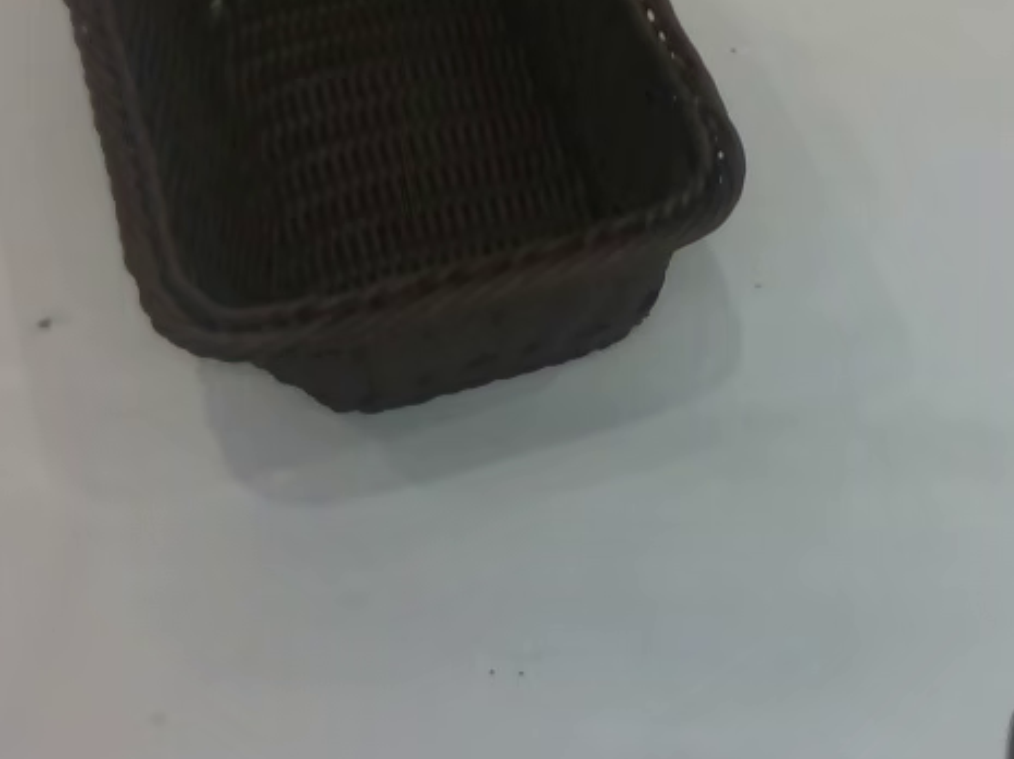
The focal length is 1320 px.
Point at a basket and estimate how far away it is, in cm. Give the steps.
Location: (419, 299)
Endpoints: (107, 175), (744, 175)
Size in the image = 744 - 107 = 637 px
Actual size ≈ 20.4 cm
Depth = focal length * actual size / size in the image = 1320 * 20.4 / 637 = 42.3 cm
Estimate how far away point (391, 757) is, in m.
0.438
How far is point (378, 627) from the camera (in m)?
0.462
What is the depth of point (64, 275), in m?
0.534
